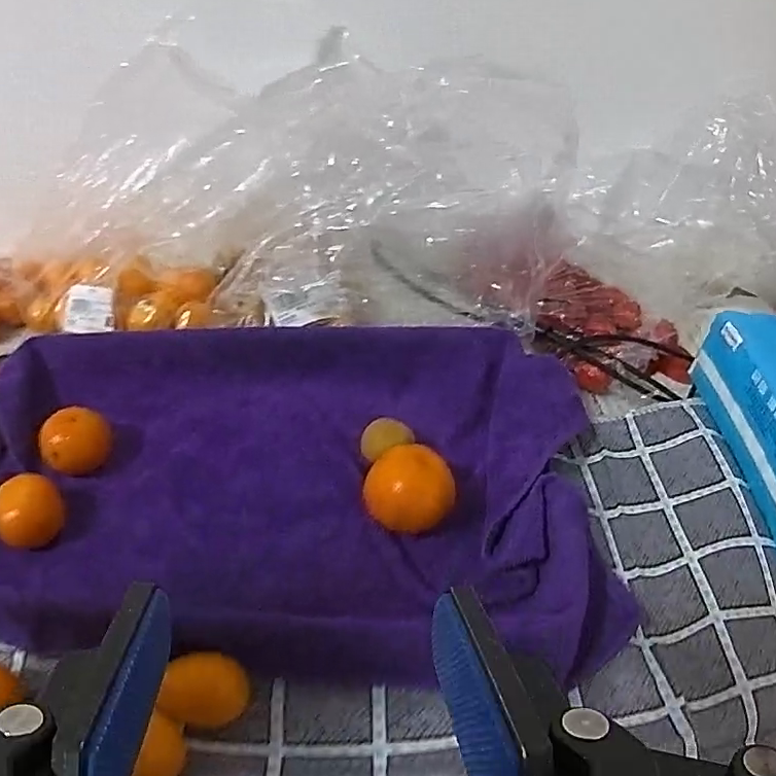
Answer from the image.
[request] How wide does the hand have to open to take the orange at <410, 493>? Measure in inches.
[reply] 1.7 in
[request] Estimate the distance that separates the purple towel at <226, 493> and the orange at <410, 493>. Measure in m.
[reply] 0.102 m
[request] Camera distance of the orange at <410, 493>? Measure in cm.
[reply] 28.7 cm
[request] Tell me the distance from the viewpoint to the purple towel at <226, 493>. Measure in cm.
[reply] 33.7 cm
